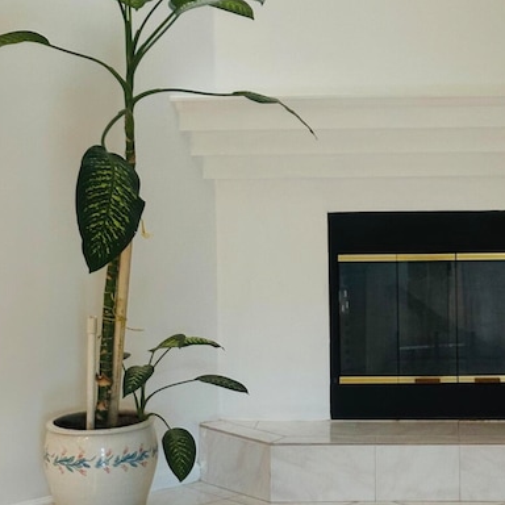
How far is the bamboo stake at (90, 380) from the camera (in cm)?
394.5
